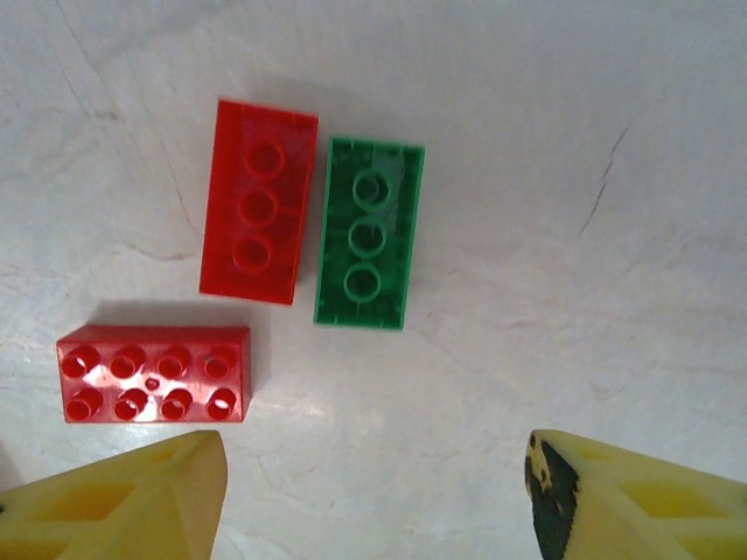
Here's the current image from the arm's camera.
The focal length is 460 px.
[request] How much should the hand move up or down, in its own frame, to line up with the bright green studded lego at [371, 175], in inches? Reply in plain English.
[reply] It's 1.4 inches up in the gripper's frame.
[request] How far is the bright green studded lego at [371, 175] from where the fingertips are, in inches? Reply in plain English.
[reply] 3.7 inches, roughly.
